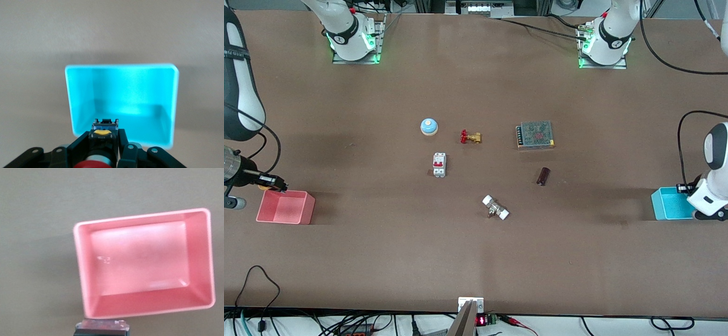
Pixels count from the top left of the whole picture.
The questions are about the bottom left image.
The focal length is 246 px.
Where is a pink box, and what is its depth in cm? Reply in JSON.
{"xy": [145, 264], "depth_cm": 33.8}
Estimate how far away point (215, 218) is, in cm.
32.8
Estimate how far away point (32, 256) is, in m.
0.342
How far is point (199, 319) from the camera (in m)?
0.349
